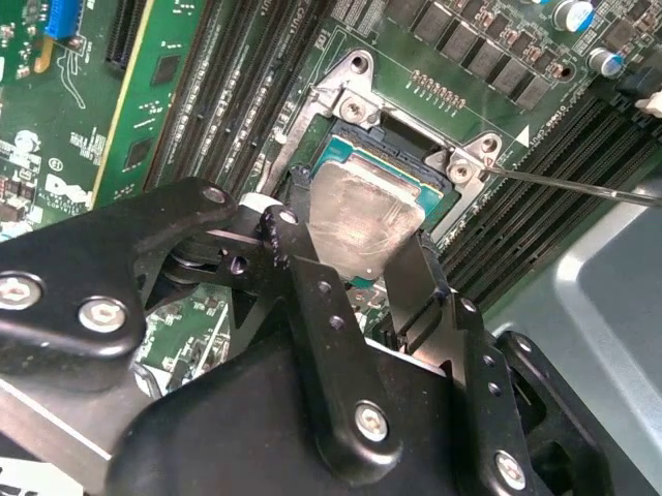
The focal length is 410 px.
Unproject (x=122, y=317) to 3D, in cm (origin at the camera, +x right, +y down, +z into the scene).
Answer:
(-3.1, 1.1, 6.1)

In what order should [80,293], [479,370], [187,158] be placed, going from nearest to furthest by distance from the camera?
[80,293], [479,370], [187,158]

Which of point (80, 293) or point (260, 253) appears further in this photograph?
point (260, 253)

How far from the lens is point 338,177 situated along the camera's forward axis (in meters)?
0.136

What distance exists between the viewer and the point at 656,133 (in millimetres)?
135

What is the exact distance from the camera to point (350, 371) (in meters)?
0.069

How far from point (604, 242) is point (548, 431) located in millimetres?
106

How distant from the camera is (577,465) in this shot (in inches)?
3.45

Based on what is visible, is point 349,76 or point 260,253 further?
point 349,76

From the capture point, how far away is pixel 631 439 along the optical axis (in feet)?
0.420

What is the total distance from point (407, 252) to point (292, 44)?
8.0 centimetres

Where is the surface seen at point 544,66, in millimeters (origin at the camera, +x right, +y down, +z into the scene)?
(71, -59, 134)

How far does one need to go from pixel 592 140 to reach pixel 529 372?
0.094 meters

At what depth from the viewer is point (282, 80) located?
0.448 feet

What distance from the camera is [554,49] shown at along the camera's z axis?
5.15 inches

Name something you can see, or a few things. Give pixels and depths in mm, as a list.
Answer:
- thin lever rod (579, 185): 114 mm
- socket (348, 102): 135 mm

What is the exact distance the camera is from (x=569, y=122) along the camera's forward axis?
14.5 cm

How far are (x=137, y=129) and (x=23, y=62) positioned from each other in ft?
0.114
